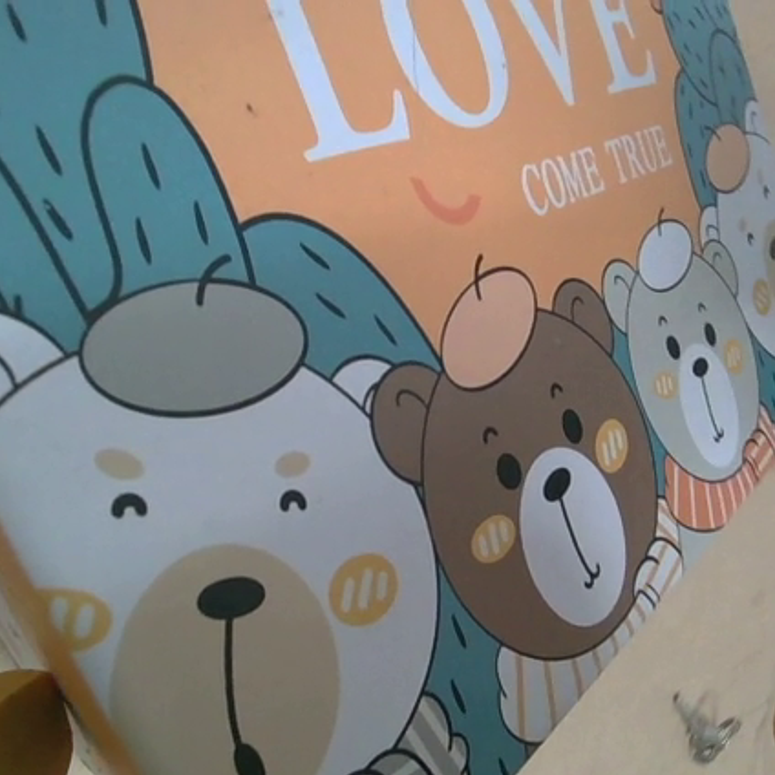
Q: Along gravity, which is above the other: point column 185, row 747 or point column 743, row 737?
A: point column 185, row 747
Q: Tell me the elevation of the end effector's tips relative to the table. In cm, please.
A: 6.5
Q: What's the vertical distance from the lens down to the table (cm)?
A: 14.0
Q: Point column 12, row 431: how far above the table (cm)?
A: 7.3
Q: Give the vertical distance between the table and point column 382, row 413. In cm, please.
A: 7.6
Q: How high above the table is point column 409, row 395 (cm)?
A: 7.6
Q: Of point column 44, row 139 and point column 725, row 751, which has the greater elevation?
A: point column 44, row 139
